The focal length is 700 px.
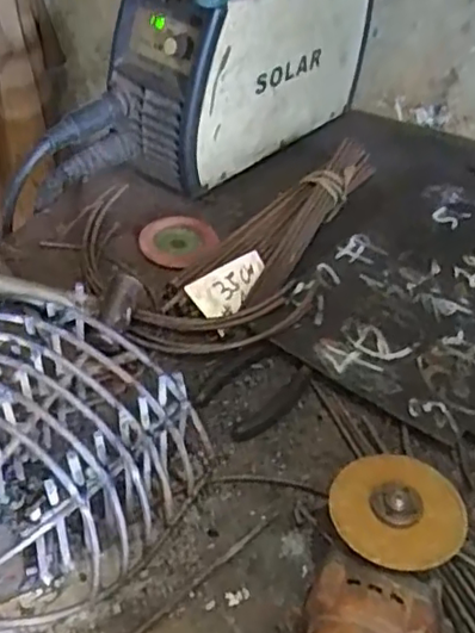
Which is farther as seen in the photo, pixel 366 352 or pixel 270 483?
pixel 366 352

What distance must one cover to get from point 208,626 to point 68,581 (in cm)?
9.6

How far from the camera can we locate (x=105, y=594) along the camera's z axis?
462mm

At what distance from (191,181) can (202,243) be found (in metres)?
0.092

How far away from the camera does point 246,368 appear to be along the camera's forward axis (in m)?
0.620

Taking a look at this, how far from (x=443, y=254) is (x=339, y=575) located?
1.370 ft

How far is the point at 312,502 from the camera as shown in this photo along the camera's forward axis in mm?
535

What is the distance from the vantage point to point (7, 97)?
1075 millimetres

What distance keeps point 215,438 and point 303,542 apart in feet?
0.351

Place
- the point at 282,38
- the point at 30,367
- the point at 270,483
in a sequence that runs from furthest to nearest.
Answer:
the point at 282,38 > the point at 270,483 > the point at 30,367

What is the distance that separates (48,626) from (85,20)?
1.049 meters

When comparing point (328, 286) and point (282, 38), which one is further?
point (282, 38)

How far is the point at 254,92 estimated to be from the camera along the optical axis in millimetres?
769

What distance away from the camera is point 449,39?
3.047 feet

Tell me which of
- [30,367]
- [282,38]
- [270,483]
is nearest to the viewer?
[30,367]

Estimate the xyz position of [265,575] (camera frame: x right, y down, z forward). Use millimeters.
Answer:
(18, 175, 491)

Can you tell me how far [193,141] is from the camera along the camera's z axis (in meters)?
0.728

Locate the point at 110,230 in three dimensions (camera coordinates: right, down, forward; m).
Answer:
(-0.137, -0.093, 0.735)

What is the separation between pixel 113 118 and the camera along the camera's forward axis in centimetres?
74.1

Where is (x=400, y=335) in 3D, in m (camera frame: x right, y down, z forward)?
(0.147, 0.016, 0.646)

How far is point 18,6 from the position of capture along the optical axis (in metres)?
1.039

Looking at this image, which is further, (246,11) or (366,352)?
(246,11)

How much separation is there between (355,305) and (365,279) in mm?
47
